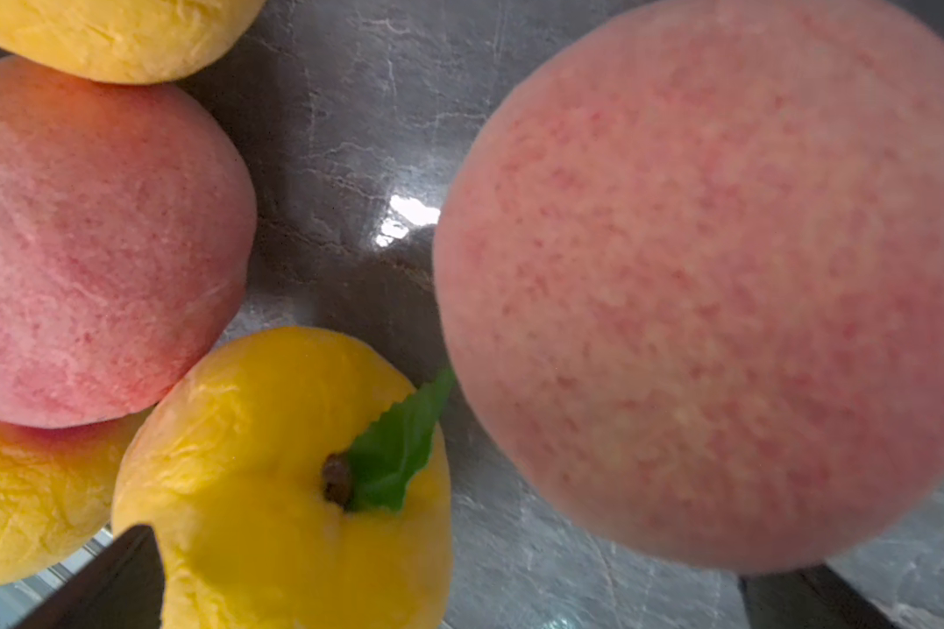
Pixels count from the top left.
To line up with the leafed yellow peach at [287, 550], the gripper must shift left.
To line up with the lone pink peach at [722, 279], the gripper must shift right.
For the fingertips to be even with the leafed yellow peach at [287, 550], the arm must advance 0.4 inches.
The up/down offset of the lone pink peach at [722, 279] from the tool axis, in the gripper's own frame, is 2.2 inches up.
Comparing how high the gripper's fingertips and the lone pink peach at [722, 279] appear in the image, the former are lower.
